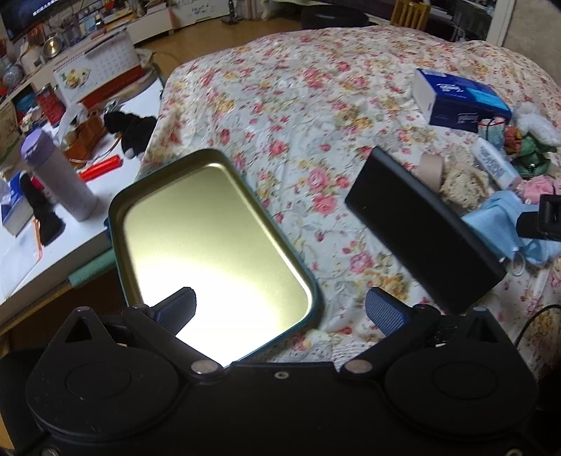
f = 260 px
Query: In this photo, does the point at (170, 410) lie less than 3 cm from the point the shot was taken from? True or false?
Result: False
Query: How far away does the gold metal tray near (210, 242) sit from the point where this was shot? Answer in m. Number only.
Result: 0.325
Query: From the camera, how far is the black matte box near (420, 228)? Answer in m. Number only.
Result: 0.198
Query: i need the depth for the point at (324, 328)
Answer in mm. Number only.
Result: 259
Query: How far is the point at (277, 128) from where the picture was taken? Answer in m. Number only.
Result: 0.331
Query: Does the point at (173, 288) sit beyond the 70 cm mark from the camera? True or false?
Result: False
